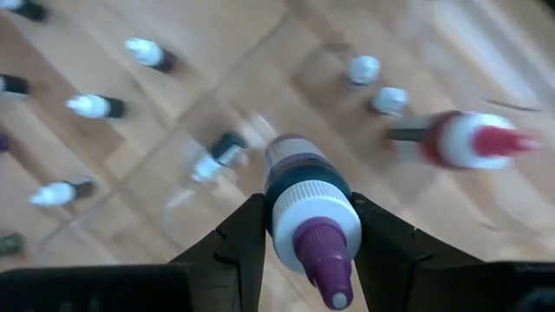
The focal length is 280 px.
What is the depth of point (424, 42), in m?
0.225
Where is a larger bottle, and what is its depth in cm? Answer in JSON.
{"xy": [315, 224], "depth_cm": 8.4}
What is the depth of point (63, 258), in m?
0.266
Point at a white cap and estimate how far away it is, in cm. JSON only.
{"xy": [365, 64], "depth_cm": 18.6}
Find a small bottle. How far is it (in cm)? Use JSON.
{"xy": [93, 107], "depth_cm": 20.9}
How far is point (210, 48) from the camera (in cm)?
23.7
